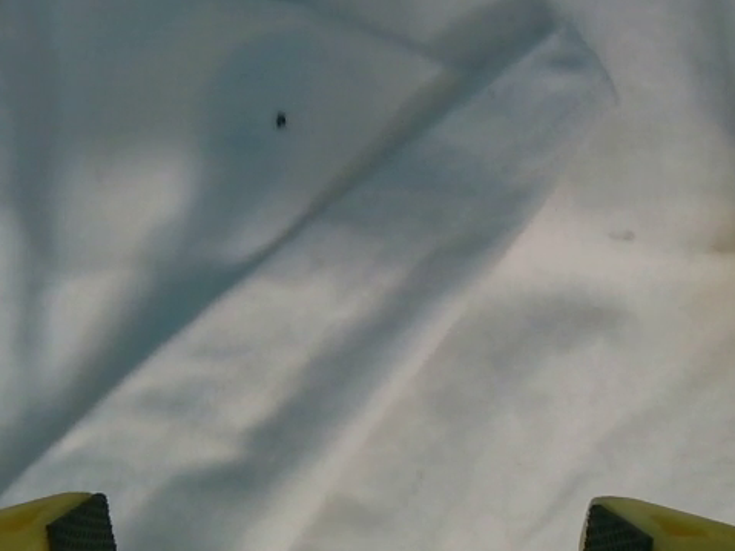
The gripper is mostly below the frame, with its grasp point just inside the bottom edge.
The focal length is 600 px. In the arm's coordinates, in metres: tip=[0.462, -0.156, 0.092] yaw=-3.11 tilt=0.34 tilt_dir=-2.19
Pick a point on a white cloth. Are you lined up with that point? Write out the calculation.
White cloth: at (223, 300)
Spot straight below the gripper: (286, 372)
Error right in the picture ~ -0.017 m
Error up in the picture ~ 0.022 m
Picture right, in the arm's axes = (cos(yaw), sin(yaw)) = (cos(-3.11), sin(-3.11)) = (-1.000, -0.032)
Picture up, in the arm's axes = (-sin(yaw), cos(yaw)) = (0.032, -1.000)
Move = error right * picture right + error up * picture up = -0.017 * (-1.000, -0.032) + 0.022 * (0.032, -1.000) = (0.018, -0.021) m
New position = tip + move = (0.462, -0.156) + (0.018, -0.021) = (0.480, -0.177) m
Distance to move = sqrt(0.018**2 + (-0.021)**2) = 0.028 m
Lined up (within 0.02 m)? 0.028 >= 0.02, so no
